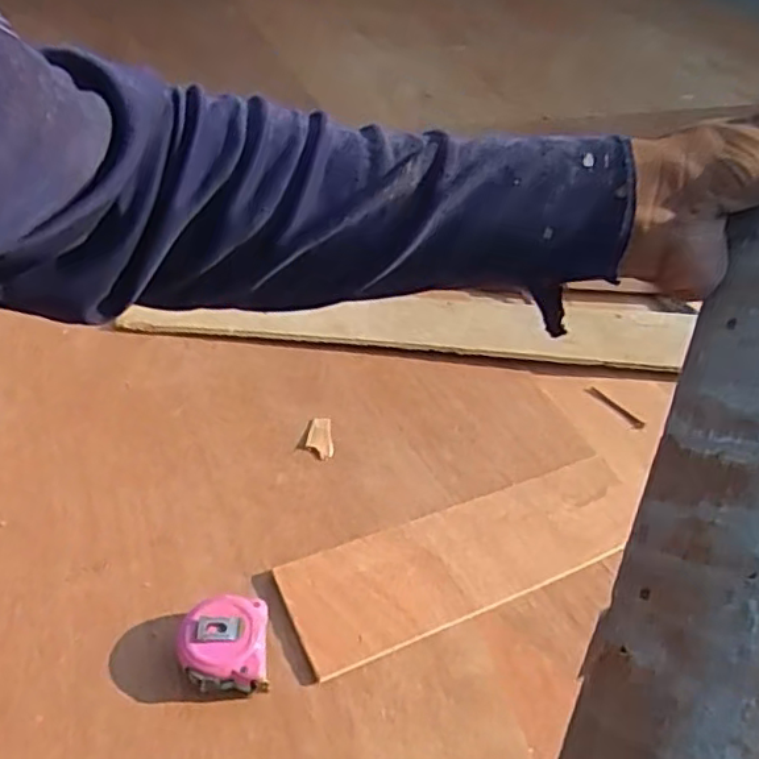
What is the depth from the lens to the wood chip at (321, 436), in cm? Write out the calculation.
Edges: (321, 417), (321, 460)
True size across the view ≈ 4.2 cm
Apparent size = 460 − 417 = 43 px
Focal length ≈ 750 px
Distance from the camera = focal length × true size / apparent size = 750 × 4.2 / 43 = 73.3 cm
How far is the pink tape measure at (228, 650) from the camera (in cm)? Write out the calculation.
Edges: (223, 594), (223, 691)
True size across the view ≈ 7.3 cm
Apparent size = 691 − 594 = 97 px
Distance from the camera = focal length × true size / apparent size = 750 × 7.3 / 97 = 56.4 cm
